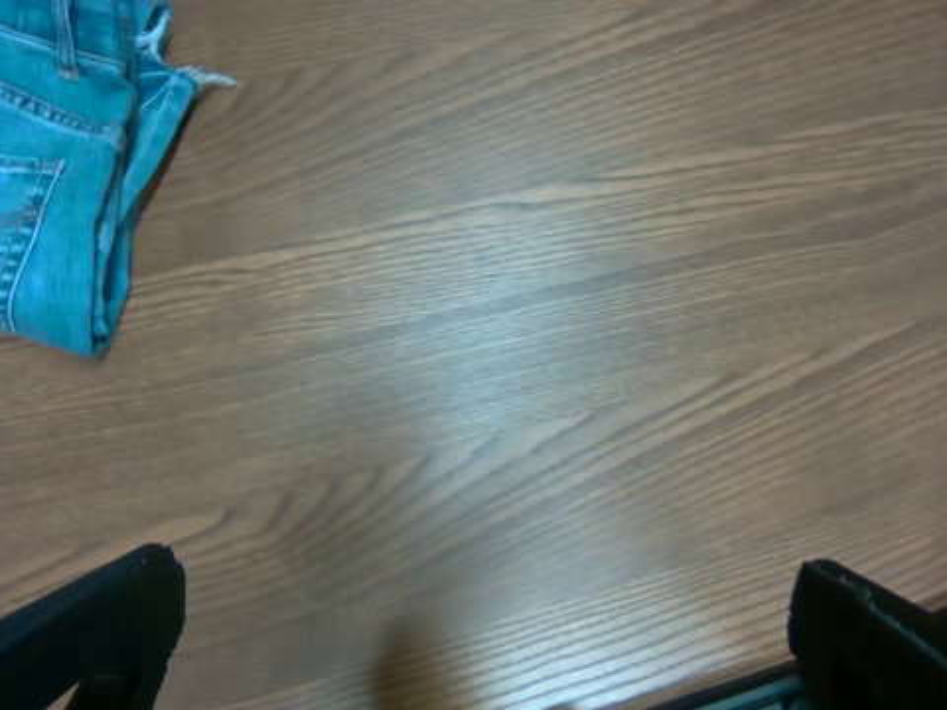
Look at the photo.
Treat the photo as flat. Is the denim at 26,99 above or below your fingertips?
Above

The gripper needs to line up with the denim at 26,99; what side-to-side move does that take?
Left 28 cm

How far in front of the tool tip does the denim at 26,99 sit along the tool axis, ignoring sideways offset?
33 cm

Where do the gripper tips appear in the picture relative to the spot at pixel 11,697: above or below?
Above

